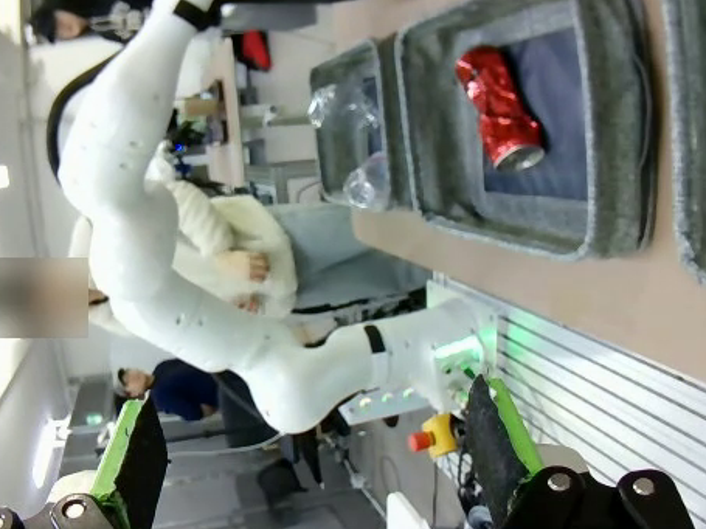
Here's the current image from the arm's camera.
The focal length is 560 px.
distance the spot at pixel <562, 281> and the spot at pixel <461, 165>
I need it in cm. approx 18.8 centimetres
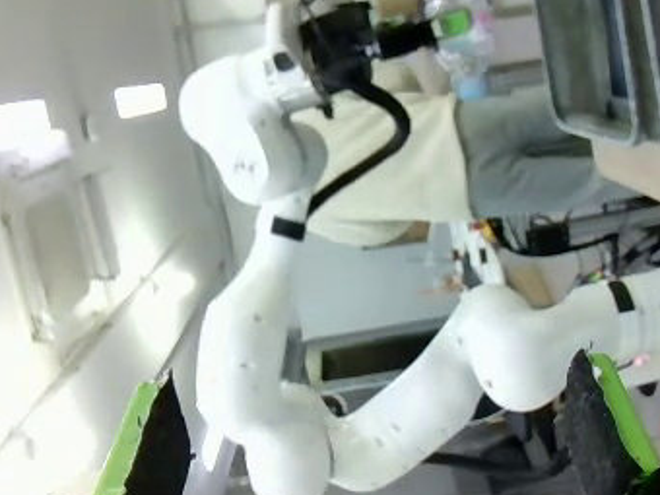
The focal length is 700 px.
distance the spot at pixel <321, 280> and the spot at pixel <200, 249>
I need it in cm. approx 102.7 centimetres
